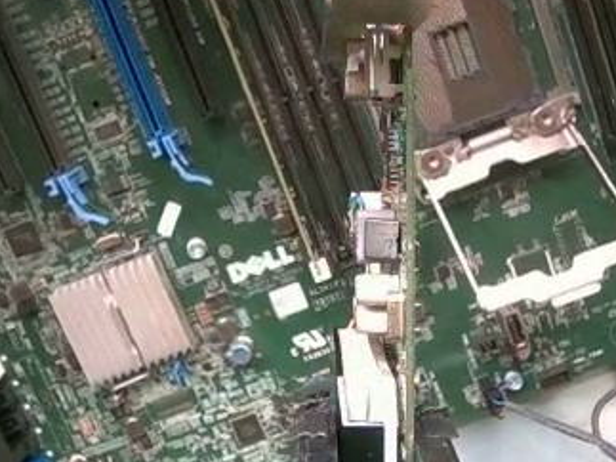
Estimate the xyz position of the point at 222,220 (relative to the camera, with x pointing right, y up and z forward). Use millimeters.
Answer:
(-33, 4, 295)

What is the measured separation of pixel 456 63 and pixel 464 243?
0.071 m

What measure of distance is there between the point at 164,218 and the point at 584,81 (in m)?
0.171

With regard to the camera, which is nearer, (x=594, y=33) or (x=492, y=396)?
(x=594, y=33)

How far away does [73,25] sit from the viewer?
0.279 m

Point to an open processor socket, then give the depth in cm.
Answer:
(500,111), 28.6 cm

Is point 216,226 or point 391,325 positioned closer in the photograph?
point 391,325

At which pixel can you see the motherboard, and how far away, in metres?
(103, 132), 0.286 metres

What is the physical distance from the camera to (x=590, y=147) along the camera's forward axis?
0.269 meters

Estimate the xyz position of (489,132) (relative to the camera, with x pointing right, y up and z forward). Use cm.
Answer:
(7.0, 3.8, 28.6)

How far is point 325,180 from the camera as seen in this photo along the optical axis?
11.39 inches

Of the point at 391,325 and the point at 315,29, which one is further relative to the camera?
the point at 315,29

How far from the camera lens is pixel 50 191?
0.909ft

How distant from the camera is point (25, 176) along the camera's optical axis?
29.0 centimetres

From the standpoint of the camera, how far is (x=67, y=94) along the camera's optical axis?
285 mm

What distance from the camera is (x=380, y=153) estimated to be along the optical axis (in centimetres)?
29.0

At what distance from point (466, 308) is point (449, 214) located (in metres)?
0.040

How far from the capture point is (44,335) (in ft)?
0.995

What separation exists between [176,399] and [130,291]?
5.2 cm

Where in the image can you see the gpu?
[372, 319]
